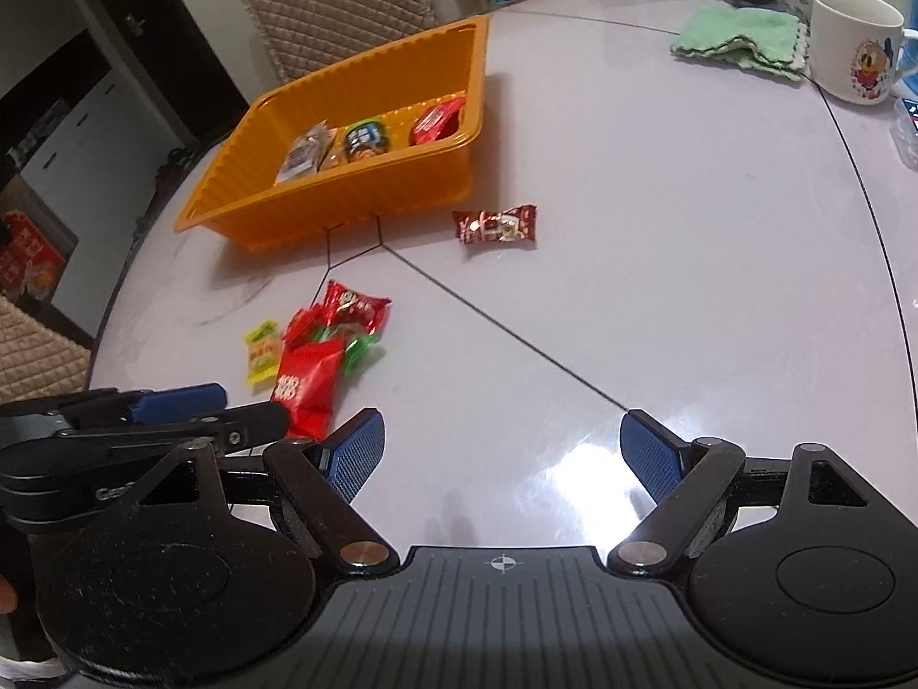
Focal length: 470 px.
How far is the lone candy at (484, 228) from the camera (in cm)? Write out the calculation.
Physical span ~ 5.2 cm
Endpoints: (455, 231), (535, 224)
Span in the image = sqrt((535 - 455)**2 + (231 - 224)**2) = 80 px
Depth = focal length * physical span / span in the image = 470 * 5.2 / 80 = 30.6 cm
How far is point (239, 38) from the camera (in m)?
1.109
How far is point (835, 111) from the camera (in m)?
0.297
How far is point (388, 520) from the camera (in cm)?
22.1
